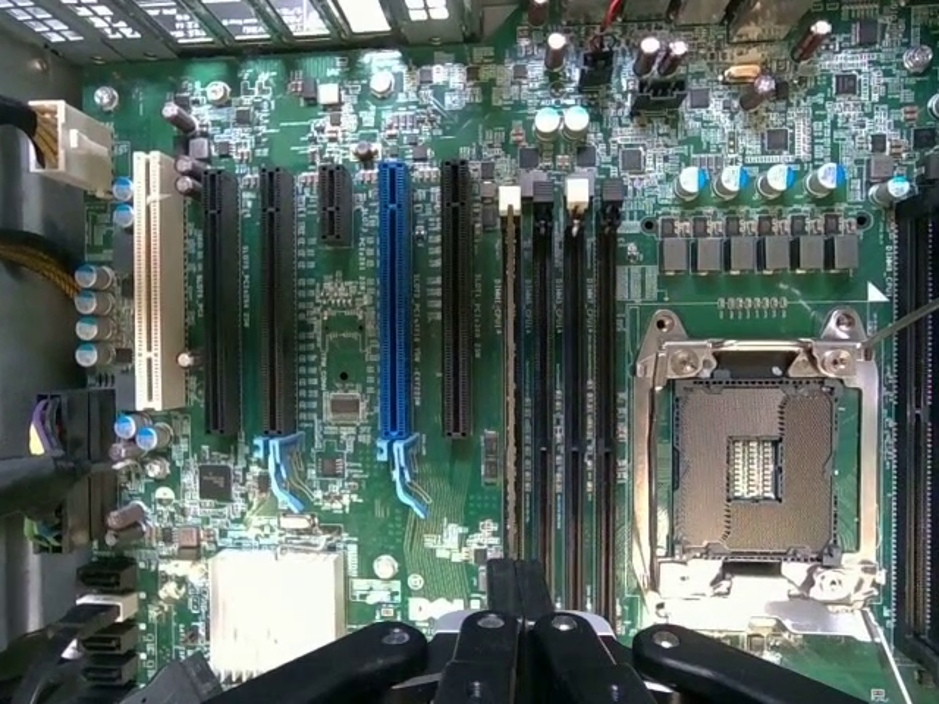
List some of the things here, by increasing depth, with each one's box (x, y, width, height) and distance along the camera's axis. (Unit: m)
cylindrical capacitor: [791, 19, 42, 44], 0.173 m
cylindrical capacitor: [869, 176, 44, 32], 0.174 m
cylindrical capacitor: [739, 73, 37, 38], 0.175 m
cylindrical capacitor: [657, 40, 31, 36], 0.176 m
cylindrical capacitor: [804, 163, 41, 35], 0.176 m
cylindrical capacitor: [756, 164, 39, 35], 0.177 m
cylindrical capacitor: [632, 37, 30, 41], 0.179 m
cylindrical capacitor: [673, 167, 36, 34], 0.180 m
cylindrical capacitor: [544, 32, 24, 38], 0.181 m
cylindrical capacitor: [563, 106, 27, 35], 0.183 m
cylindrical capacitor: [534, 107, 28, 34], 0.184 m
black PCIe slot: [440, 160, 34, 279], 0.187 m
white PCI slot: [134, 151, 51, 260], 0.189 m
cylindrical capacitor: [161, 101, 37, 32], 0.191 m
black PCIe slot: [202, 169, 40, 268], 0.192 m
black PCIe slot: [258, 167, 40, 269], 0.193 m
cylindrical capacitor: [73, 264, 41, 26], 0.198 m
cylindrical capacitor: [73, 289, 41, 26], 0.198 m
cylindrical capacitor: [75, 317, 41, 25], 0.198 m
cylindrical capacitor: [106, 502, 41, 29], 0.202 m

